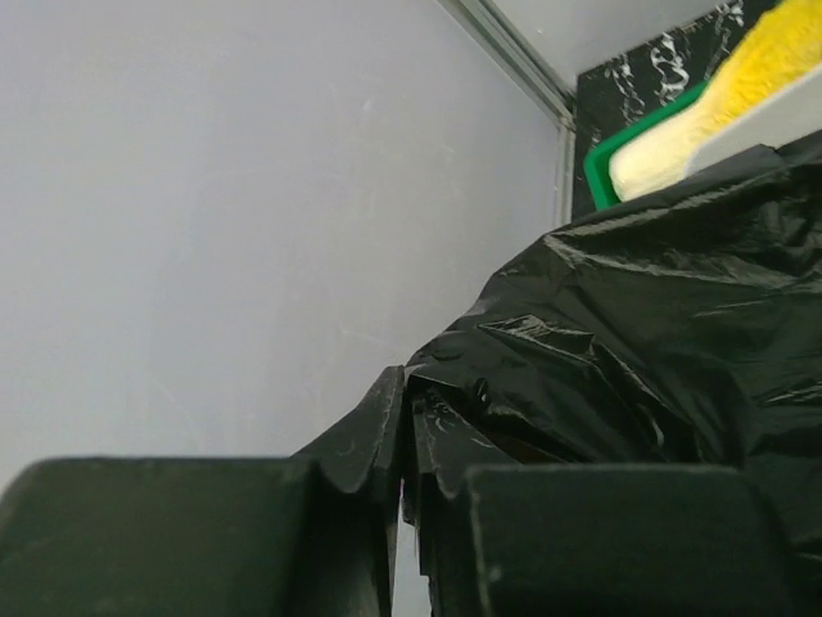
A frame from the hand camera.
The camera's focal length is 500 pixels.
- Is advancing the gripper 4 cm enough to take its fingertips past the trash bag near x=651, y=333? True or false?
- true
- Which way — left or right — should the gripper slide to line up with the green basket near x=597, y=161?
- right
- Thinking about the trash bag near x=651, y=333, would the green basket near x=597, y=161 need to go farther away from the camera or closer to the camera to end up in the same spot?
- closer
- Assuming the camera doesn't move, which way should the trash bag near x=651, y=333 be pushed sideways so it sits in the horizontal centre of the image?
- left
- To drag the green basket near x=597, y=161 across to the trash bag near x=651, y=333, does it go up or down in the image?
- down
